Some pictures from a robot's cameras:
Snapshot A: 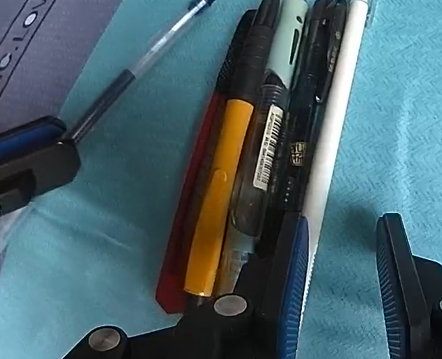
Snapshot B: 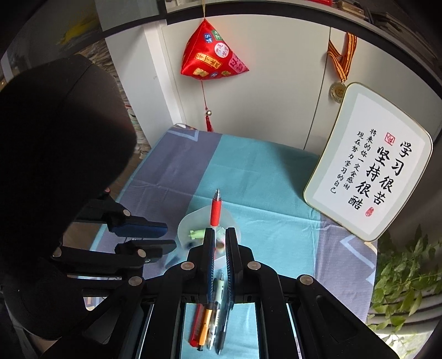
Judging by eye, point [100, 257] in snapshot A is 17cm from the camera.
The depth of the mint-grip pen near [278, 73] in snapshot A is 15cm.
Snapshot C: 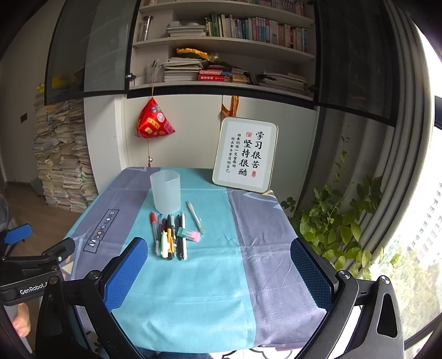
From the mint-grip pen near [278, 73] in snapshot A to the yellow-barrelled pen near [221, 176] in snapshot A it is 4cm.
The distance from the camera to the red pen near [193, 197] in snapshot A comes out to 15cm.
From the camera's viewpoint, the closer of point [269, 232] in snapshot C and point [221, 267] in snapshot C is point [221, 267] in snapshot C.
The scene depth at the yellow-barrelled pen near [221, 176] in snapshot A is 14cm.
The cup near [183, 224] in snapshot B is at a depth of 21cm.
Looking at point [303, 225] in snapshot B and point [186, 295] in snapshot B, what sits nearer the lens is point [186, 295] in snapshot B.
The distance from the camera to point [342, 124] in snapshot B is 20cm.
